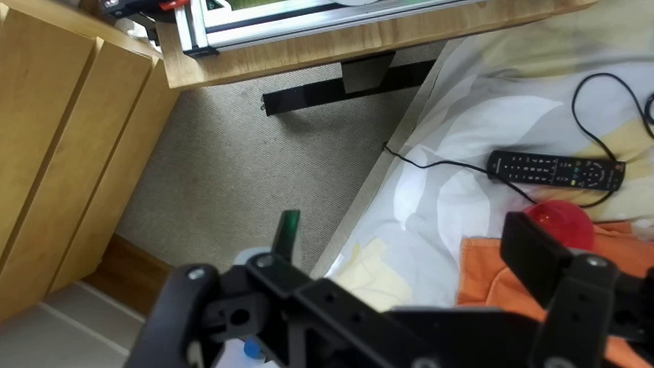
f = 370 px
Q: How far off is the spot at pixel (414,117) from whoever took this picture in cm?
A: 100.1
Q: Camera-to-remote range in cm?
A: 60.7
Q: For this image, determine the depth of the spot at pixel (119,324). (in cm)
A: 127.4
